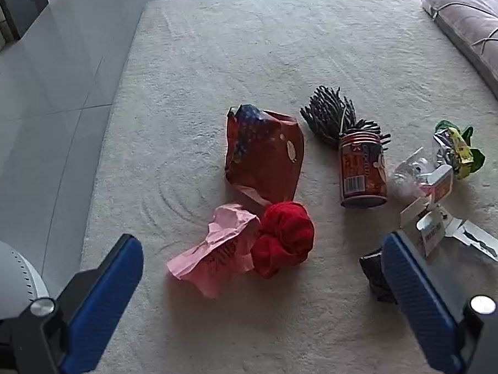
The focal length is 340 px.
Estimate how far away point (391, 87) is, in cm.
61.4
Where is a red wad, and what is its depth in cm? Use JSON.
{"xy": [282, 237], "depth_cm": 35.9}
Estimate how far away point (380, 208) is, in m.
0.451
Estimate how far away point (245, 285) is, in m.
0.387
